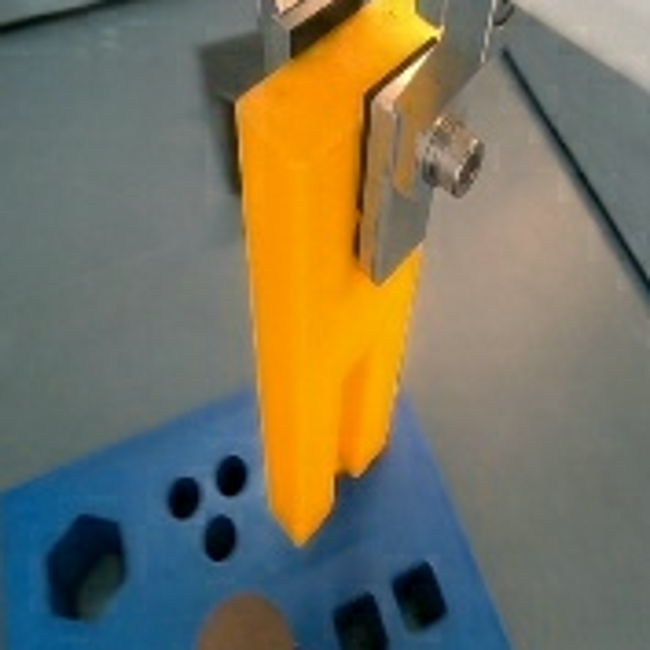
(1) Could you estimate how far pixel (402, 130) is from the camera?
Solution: 11.7 cm
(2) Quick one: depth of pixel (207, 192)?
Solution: 47.0 cm
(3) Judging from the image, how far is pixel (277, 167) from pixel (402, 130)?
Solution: 2.6 cm
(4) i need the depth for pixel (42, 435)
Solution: 37.3 cm
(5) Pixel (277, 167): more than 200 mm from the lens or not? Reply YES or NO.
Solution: NO
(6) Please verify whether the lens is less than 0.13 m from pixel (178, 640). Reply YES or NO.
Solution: NO
